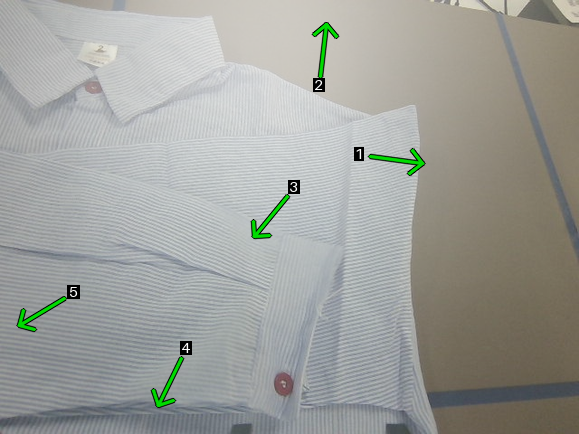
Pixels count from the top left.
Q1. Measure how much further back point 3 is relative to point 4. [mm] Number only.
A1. 73

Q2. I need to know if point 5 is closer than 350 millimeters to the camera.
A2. Yes.

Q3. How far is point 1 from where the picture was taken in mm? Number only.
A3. 365

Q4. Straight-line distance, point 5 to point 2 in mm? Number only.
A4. 357

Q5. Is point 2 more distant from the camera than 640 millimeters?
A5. No.

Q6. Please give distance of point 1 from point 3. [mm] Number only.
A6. 166

